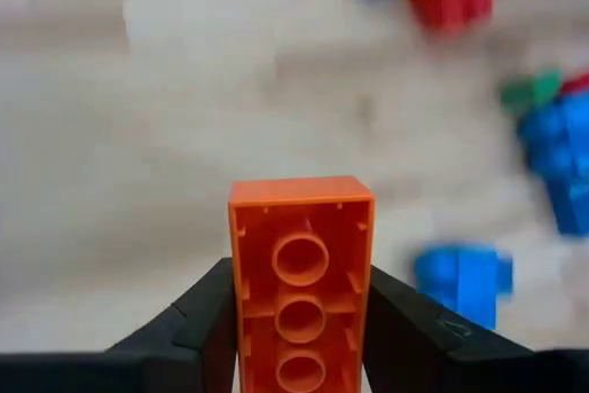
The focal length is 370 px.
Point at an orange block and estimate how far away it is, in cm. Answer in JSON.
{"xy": [301, 299], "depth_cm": 8.1}
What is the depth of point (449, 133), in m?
0.313
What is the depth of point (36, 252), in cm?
22.1
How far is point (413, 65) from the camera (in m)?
0.302
